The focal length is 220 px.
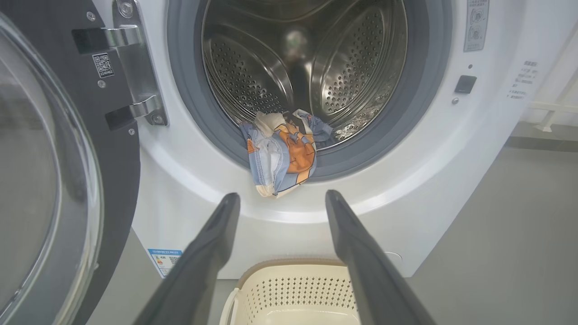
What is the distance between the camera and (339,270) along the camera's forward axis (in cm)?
43.7

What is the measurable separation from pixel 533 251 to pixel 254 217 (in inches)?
34.23

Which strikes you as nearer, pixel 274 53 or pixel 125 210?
pixel 125 210

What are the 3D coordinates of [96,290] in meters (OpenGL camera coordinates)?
(-0.217, -0.130, -0.234)

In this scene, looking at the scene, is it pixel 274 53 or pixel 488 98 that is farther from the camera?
pixel 274 53

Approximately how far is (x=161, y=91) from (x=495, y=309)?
818mm

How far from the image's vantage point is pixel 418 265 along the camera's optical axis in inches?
19.93

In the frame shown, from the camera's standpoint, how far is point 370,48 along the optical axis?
549 millimetres

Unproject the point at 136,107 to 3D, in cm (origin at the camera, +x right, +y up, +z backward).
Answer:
(-18.0, 7.8, -24.9)

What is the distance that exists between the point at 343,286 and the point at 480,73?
437 millimetres

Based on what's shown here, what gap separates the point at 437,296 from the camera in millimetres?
527

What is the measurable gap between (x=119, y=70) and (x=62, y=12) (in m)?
0.063

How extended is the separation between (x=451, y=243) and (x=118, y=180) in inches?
32.59

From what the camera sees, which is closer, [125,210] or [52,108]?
[52,108]

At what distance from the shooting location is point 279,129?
0.400 m

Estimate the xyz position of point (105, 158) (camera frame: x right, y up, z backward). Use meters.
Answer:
(-0.193, 0.017, -0.221)

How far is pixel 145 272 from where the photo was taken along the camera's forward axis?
0.528m

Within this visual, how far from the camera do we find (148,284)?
0.508m

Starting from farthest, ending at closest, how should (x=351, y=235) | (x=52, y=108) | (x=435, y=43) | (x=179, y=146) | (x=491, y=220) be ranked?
(x=491, y=220)
(x=179, y=146)
(x=435, y=43)
(x=52, y=108)
(x=351, y=235)

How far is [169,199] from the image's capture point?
1.176 feet

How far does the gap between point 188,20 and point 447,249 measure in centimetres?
80.9

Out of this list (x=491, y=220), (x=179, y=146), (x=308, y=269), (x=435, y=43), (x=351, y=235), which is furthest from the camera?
(x=491, y=220)

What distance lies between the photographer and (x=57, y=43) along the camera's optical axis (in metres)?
0.162
